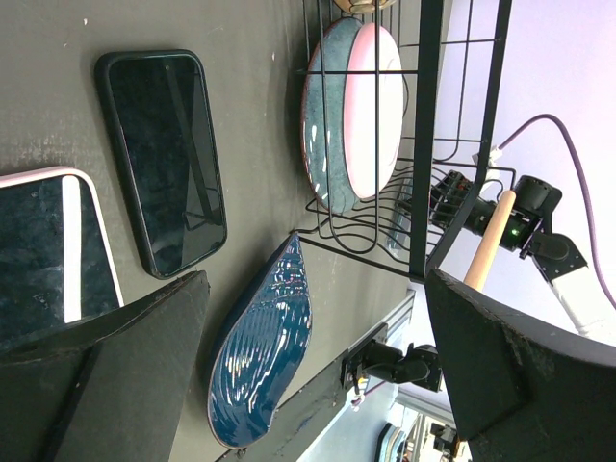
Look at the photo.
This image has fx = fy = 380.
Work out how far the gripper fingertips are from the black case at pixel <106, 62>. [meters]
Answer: 0.172 m
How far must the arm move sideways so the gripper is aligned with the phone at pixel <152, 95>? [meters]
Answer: Left 0.102 m
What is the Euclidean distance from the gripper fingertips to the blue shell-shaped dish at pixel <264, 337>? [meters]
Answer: 0.248 m
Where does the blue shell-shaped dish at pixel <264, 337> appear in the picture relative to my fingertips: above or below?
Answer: Below
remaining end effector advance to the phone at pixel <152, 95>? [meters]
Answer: 0.132 m
